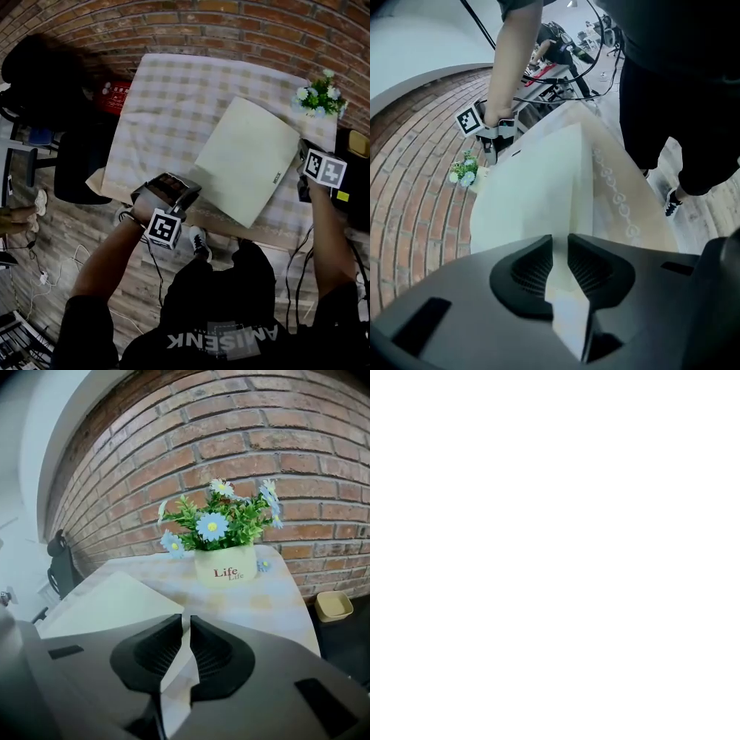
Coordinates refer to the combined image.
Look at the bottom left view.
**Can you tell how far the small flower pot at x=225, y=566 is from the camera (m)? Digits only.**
0.176

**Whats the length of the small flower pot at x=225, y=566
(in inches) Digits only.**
4.4

